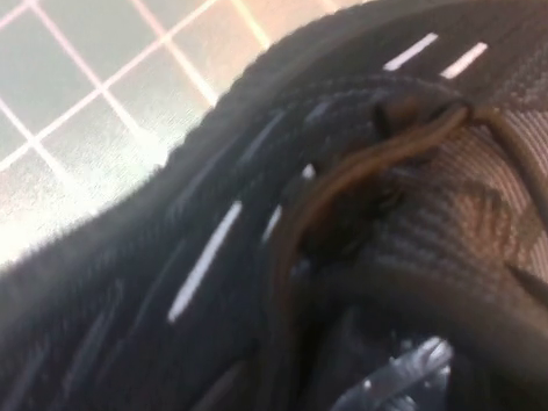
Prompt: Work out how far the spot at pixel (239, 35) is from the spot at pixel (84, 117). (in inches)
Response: 3.5 inches

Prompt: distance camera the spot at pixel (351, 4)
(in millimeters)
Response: 380 millimeters

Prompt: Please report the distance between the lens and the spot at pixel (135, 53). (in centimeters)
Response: 33.9 centimeters

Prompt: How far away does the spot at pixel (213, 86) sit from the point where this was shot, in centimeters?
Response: 35.1 centimeters

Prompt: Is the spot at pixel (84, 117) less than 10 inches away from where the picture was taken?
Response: No

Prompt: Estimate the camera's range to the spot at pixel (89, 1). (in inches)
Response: 13.1 inches

